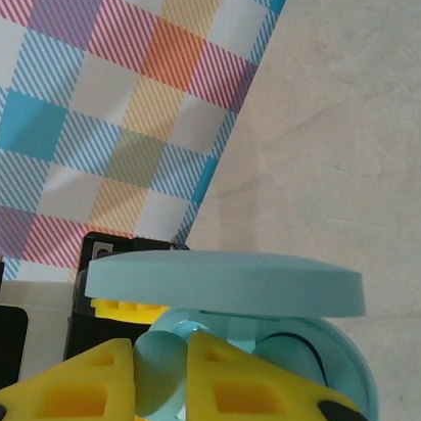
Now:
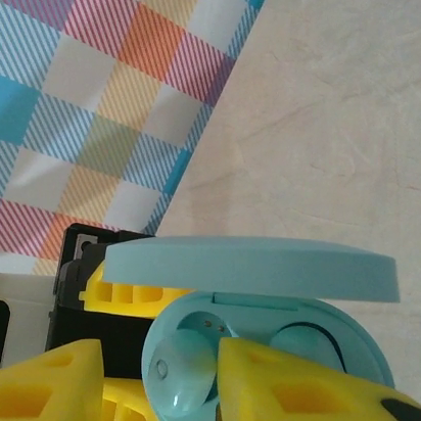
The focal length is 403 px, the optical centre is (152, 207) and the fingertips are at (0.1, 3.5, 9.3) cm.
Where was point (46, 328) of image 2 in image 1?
[65, 332]
